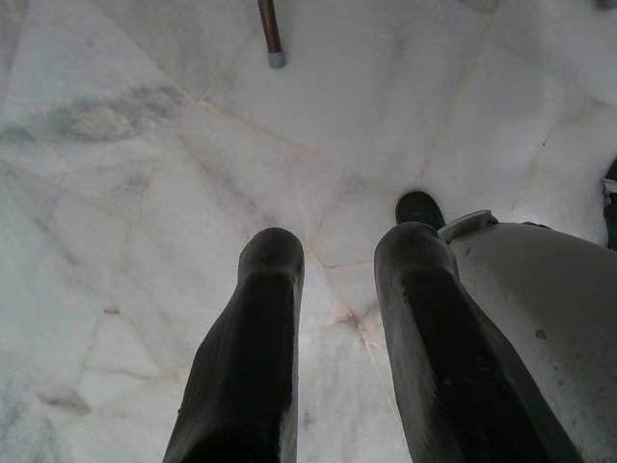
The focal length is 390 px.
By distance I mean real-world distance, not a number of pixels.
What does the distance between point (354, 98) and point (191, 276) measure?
386mm

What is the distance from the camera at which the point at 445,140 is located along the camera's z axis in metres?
0.568

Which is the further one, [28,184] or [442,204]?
[28,184]

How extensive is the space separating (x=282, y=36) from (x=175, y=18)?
0.554ft

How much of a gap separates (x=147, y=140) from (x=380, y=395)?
0.564m

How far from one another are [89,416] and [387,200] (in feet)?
2.223

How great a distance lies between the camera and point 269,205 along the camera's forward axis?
61.9cm

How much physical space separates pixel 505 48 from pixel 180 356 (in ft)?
2.299

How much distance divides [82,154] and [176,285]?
266 mm

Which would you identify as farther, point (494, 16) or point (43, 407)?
point (43, 407)

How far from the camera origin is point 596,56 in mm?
527

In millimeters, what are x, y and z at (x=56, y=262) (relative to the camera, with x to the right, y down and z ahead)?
(-450, 57, 691)

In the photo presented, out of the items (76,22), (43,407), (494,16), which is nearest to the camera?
(494,16)

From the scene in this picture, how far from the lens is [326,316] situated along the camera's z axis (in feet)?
2.102

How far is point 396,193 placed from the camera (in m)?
0.589

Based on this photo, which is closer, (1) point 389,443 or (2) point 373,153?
(2) point 373,153

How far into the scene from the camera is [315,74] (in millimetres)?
575

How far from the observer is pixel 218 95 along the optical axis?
600mm

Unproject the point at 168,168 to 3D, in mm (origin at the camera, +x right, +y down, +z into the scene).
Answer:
(-230, -100, 631)

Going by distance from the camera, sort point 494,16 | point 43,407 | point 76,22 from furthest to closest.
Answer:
point 43,407
point 76,22
point 494,16

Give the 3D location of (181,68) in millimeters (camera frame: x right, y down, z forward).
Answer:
(-199, -248, 601)

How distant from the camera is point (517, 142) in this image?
1.826 feet

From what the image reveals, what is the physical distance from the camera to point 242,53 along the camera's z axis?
23.01 inches
